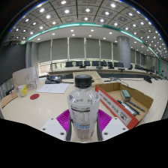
- Which of the pale bench @ (34,105) and point (49,61) is at the front, depth-wise?
- the pale bench @ (34,105)
- how far is the pale bench @ (34,105) from point (47,88) in real life
Report lengths in meters.
- 0.25 meters
- Depth estimate for point (91,116), please. Report lengths in meters.
- 0.10 meters
